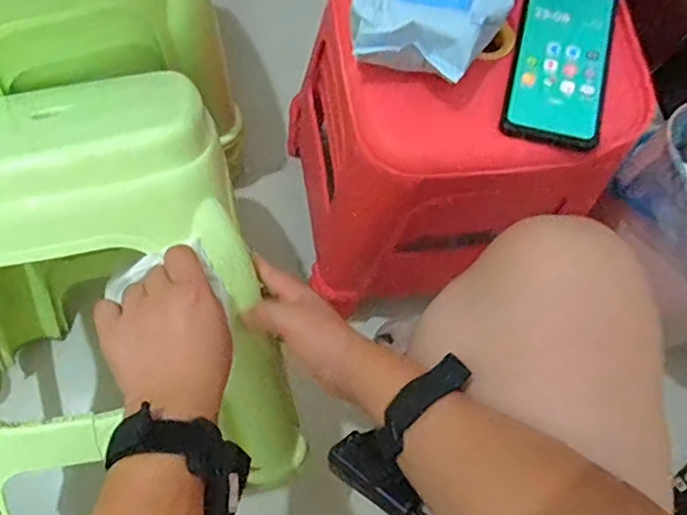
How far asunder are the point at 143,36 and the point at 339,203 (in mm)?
268

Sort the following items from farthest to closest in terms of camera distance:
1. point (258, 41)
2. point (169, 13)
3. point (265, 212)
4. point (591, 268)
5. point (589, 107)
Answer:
point (258, 41) > point (265, 212) > point (169, 13) > point (589, 107) > point (591, 268)

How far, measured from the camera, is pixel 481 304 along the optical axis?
0.417m

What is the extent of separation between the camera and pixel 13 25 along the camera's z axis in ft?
1.837

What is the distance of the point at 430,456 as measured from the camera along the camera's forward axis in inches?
15.43

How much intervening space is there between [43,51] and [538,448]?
56.5 centimetres

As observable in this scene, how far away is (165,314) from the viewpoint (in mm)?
384

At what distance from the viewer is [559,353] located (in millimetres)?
394

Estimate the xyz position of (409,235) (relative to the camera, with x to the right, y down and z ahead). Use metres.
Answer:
(0.067, -0.022, 0.698)

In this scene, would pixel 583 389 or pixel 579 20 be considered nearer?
pixel 583 389

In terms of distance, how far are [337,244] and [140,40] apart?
303mm

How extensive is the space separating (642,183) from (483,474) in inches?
17.25

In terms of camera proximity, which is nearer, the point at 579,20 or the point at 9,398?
the point at 579,20

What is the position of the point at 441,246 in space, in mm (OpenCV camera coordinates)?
(102, -10, 702)

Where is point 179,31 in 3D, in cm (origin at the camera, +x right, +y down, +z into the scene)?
(-17.2, -23.1, 63.8)

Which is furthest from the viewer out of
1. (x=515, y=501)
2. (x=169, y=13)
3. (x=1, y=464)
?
(x=169, y=13)

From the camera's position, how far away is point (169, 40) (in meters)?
0.636

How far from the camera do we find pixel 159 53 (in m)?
0.644

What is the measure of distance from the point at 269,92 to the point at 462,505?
743 millimetres

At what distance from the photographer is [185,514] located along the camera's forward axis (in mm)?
318

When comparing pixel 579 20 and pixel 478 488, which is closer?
pixel 478 488

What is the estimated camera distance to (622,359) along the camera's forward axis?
40.0 cm

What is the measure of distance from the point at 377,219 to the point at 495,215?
121 mm
